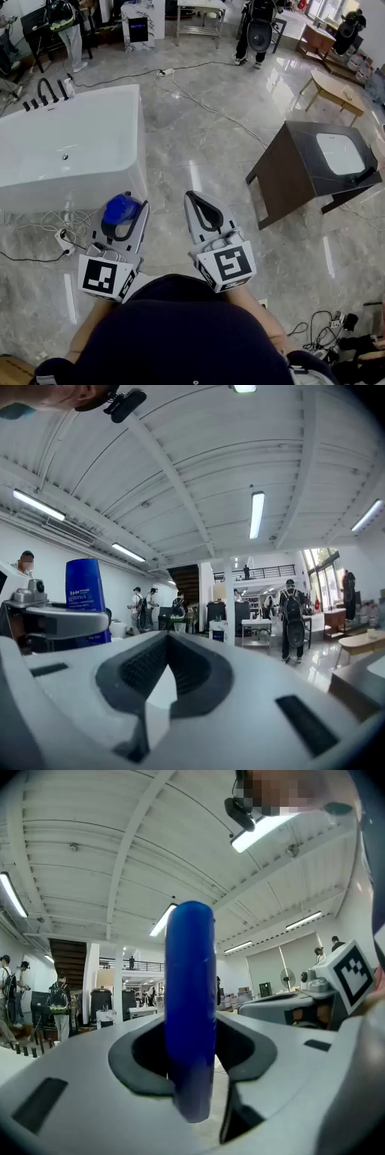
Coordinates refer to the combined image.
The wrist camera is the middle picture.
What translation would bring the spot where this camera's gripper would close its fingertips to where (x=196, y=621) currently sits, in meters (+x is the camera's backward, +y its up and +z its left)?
(-3.498, -1.403, -0.190)

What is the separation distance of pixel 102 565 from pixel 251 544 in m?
4.671

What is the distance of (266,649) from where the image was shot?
8.052ft

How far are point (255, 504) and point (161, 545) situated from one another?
2442mm

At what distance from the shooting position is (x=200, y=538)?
284.9cm

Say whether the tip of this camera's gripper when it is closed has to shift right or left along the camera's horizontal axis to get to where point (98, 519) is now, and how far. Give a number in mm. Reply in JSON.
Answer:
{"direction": "left", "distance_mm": 1724}

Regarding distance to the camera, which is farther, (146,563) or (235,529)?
(146,563)

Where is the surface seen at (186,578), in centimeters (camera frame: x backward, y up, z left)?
(-474.0, -1.6, 23.2)

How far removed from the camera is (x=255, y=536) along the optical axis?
2.221 meters

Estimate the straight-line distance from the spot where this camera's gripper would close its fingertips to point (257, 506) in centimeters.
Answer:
203.7

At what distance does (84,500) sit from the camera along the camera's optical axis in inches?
47.27

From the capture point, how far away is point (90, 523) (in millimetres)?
1763

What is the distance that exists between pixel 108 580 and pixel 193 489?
11.708ft

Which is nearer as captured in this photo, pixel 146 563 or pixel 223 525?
pixel 223 525

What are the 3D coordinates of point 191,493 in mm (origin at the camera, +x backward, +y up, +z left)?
(-1579, 1326, -41)

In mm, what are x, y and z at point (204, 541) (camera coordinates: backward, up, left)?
(-2976, 944, -324)

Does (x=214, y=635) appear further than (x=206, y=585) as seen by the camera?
No

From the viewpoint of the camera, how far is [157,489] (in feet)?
4.704

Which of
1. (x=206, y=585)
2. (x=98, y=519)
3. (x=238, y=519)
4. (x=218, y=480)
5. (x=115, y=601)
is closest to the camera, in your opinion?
(x=218, y=480)

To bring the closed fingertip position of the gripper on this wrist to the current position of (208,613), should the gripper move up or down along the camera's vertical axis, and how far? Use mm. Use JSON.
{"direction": "down", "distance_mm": 1032}

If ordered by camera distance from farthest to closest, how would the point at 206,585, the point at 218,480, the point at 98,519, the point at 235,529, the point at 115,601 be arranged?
1. the point at 206,585
2. the point at 115,601
3. the point at 235,529
4. the point at 98,519
5. the point at 218,480

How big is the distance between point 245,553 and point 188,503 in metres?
2.350

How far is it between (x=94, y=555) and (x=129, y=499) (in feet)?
6.703

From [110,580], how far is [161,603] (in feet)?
10.034

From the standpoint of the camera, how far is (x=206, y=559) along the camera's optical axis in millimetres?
3645

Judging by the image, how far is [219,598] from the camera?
491.9 centimetres

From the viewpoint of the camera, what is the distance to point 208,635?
3.085 metres
